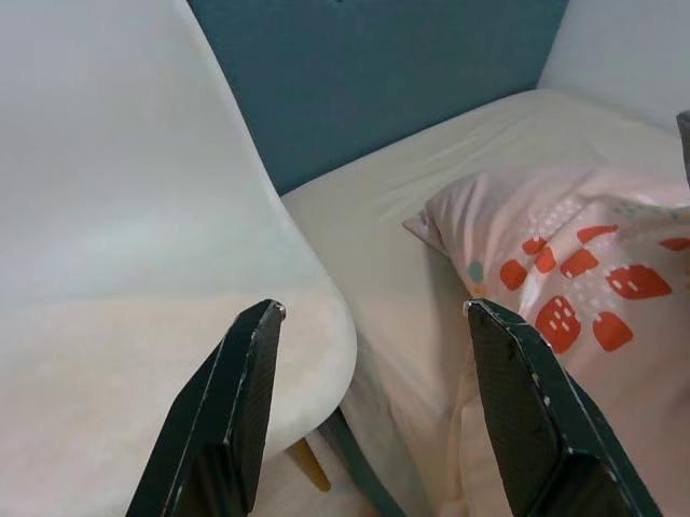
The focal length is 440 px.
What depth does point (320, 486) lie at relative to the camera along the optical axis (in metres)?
0.79

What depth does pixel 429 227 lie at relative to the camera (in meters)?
0.68

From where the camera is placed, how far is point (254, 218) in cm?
65.5

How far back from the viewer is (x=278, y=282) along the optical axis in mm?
594

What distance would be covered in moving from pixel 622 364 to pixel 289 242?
0.46 meters

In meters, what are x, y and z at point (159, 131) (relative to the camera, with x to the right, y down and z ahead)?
(-0.246, -0.162, 0.574)

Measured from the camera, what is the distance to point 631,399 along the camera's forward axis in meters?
0.25

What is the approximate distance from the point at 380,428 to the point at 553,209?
329mm

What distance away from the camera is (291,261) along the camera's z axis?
61.7cm

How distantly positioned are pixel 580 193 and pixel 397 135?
0.49 metres

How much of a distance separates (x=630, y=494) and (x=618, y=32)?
3.553 feet

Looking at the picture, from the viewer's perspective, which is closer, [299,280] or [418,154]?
[299,280]

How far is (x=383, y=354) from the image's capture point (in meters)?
0.53

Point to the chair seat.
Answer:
(109, 269)

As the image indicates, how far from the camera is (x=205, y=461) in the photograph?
0.07 meters

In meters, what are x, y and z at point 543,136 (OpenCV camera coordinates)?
(0.392, -0.239, 0.877)

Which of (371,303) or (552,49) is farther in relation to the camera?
(552,49)

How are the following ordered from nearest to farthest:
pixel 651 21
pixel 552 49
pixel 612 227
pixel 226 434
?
pixel 226 434 → pixel 612 227 → pixel 651 21 → pixel 552 49
